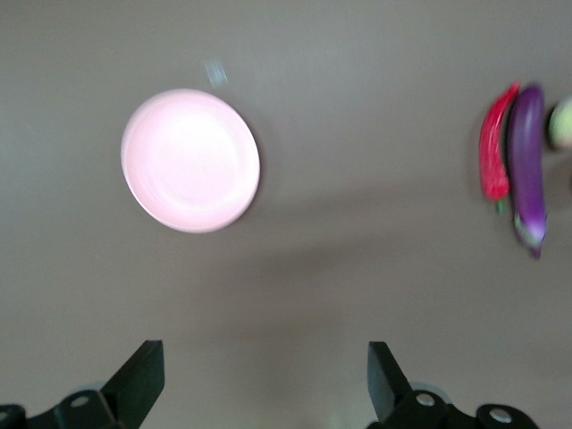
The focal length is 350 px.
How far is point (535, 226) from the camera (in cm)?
49.0
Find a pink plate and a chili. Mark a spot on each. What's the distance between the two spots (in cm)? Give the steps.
Pink plate: pixel (190, 159), depth ≈ 50.4 cm
Chili: pixel (494, 143), depth ≈ 47.7 cm
Difference in the image plane ≈ 42.9 cm
Depth difference = 50.4 − 47.7 = 2.7 cm
Distance = √(difference in the image plane² + depth difference²) = √(42.9² + 2.7²) = 43.0 cm
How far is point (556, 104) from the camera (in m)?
0.477
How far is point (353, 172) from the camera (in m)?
0.510
